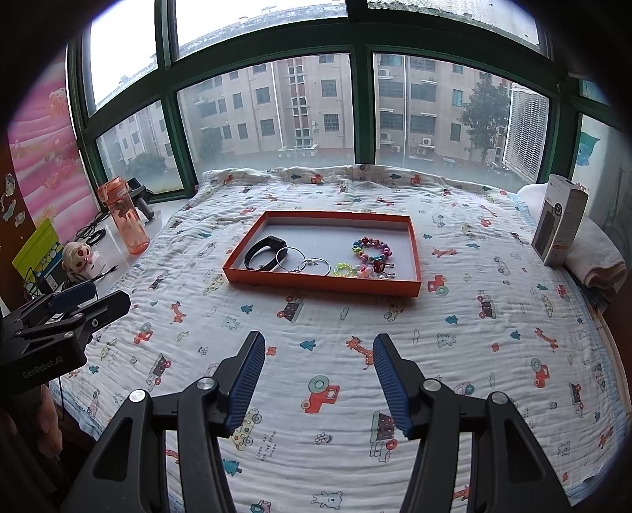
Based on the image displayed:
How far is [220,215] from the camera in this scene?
56.4 centimetres

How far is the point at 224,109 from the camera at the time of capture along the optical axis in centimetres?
58.6

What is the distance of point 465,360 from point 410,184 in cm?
50.1

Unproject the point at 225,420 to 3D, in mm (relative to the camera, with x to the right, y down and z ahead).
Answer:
(-30, 47, 64)

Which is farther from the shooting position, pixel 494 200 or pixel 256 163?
pixel 256 163

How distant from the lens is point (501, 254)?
37.8 cm

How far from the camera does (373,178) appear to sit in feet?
1.979

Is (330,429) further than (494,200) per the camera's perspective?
No

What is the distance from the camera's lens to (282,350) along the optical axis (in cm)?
28.3

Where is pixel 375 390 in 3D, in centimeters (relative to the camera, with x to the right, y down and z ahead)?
(6.2, 12.6, 23.4)

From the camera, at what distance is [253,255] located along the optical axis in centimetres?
43.3

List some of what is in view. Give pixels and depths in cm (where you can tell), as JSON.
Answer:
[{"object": "orange water bottle", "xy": [128, 227]}, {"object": "orange tray", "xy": [316, 283], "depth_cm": 34.3}, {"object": "multicoloured bead bracelet", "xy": [371, 248]}, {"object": "white box", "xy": [559, 220]}, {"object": "black wristband", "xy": [264, 248], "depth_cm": 44.7}, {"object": "yellow-green bead bracelet", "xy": [343, 270]}]

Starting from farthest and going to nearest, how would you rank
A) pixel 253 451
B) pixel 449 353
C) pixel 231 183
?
pixel 231 183, pixel 449 353, pixel 253 451

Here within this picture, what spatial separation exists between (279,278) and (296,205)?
27.0 cm

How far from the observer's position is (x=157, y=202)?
2.671 feet

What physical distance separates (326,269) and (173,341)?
0.262m

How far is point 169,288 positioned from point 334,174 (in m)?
0.502

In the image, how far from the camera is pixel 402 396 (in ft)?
0.243
